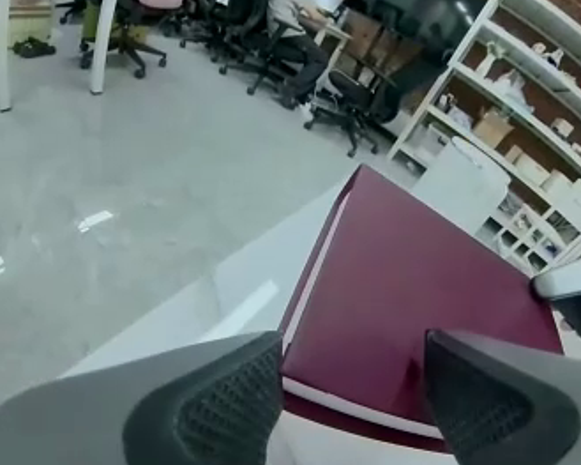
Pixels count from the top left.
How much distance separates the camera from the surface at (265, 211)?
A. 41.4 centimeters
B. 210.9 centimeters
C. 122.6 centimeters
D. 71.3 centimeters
C
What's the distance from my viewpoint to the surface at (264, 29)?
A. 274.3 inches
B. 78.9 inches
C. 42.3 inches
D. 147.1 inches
B
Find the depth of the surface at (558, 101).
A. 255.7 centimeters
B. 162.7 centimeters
B
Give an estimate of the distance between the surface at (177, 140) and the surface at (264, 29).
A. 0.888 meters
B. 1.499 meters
B
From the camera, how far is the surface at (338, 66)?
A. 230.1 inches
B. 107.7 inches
B
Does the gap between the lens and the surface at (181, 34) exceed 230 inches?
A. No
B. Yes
A
